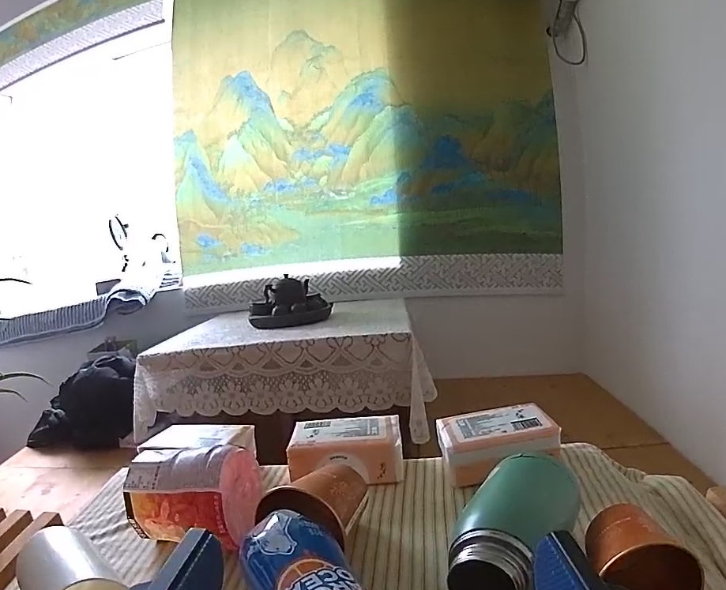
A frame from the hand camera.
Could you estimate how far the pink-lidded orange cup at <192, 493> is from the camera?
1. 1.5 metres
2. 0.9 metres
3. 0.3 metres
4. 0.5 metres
3
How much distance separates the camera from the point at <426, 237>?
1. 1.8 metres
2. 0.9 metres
1
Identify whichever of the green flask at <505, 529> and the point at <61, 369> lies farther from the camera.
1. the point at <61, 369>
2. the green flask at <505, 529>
1
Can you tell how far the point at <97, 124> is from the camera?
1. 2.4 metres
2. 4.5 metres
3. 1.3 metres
1
